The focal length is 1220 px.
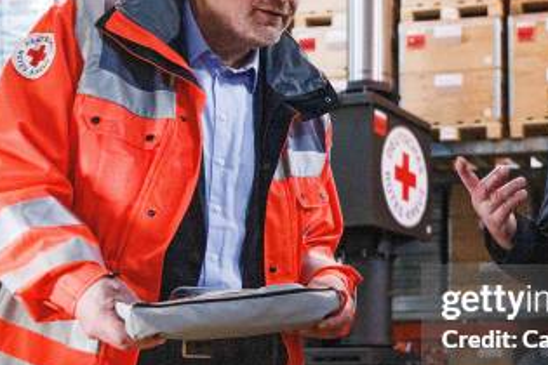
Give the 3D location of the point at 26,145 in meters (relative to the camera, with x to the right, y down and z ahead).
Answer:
(-0.32, -0.05, 1.61)

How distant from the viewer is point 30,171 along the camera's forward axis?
1597 millimetres

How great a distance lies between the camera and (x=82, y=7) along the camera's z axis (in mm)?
1766

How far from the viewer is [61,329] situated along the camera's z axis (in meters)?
1.65

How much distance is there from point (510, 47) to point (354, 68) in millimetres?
1756

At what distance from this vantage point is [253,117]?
1813 millimetres

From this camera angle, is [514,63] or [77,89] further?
[514,63]

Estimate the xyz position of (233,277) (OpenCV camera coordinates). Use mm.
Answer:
(-56, 133, 1707)

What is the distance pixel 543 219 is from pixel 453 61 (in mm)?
4193

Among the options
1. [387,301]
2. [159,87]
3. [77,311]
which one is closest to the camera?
[77,311]

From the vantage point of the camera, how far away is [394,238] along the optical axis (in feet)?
13.8

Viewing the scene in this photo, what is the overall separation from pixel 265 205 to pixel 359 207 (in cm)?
228

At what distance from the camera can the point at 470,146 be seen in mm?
6406

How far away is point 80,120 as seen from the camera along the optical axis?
166 cm

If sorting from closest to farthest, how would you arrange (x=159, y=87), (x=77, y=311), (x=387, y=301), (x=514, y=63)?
(x=77, y=311) → (x=159, y=87) → (x=387, y=301) → (x=514, y=63)

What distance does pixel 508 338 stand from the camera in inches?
64.5

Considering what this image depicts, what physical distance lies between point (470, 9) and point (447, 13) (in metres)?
0.16

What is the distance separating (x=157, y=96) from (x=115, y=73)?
0.07m

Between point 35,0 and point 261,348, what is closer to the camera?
point 261,348

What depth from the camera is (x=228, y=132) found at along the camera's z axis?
1762mm

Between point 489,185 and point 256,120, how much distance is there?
1.18ft

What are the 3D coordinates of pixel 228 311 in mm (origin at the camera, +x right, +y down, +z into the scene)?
(-46, 132, 1247)
